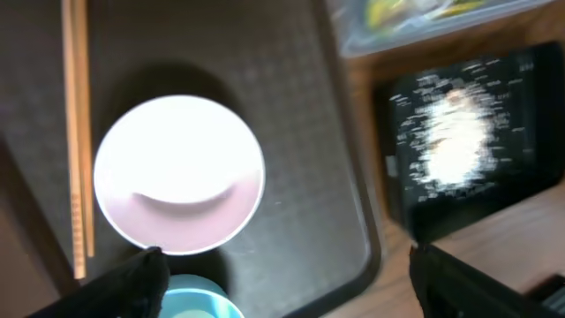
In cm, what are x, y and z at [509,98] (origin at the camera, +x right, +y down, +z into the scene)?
(29.9, -8.2, 37.7)

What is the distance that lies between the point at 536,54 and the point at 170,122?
0.46 metres

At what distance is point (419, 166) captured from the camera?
0.34m

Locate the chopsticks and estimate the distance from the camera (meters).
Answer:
[78,132], 0.225 meters

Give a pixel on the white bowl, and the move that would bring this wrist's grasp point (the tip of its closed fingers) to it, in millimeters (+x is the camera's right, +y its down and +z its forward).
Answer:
(178,173), offset (-93, -22, 158)

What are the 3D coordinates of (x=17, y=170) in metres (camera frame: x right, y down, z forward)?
(-0.205, 0.008, 0.217)

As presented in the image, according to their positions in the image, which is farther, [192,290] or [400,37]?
[400,37]

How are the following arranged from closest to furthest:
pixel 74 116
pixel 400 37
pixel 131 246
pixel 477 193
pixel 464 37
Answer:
pixel 74 116 < pixel 131 246 < pixel 400 37 < pixel 464 37 < pixel 477 193

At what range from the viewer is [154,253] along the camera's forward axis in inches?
3.60

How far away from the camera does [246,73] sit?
0.26 metres

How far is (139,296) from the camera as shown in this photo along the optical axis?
8.3 centimetres

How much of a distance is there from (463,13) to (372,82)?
0.14m

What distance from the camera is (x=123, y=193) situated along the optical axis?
0.757 feet

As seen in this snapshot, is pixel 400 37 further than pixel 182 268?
Yes

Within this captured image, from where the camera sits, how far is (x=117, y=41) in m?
0.23

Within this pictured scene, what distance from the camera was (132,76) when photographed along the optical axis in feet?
0.77

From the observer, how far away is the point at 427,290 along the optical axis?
7.9 cm

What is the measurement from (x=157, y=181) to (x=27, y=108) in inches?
4.21

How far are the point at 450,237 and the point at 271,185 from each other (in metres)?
0.26
